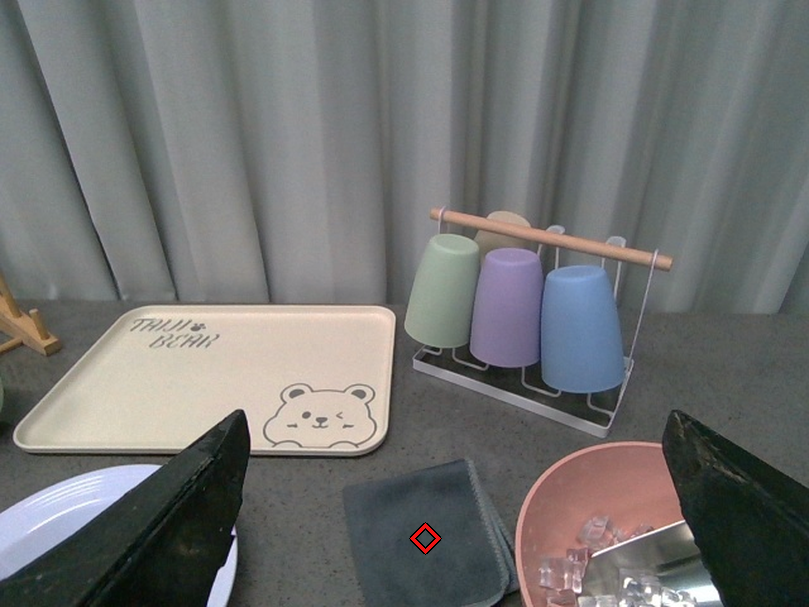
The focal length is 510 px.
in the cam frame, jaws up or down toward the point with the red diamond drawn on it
down
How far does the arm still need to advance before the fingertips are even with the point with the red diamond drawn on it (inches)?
7.0
